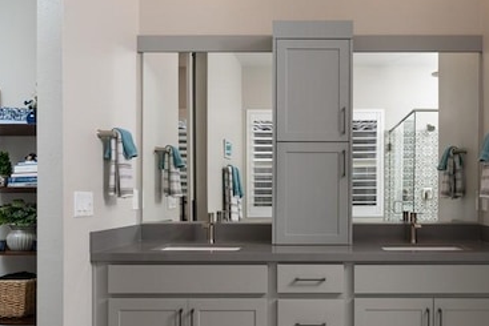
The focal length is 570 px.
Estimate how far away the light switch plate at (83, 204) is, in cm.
254.3
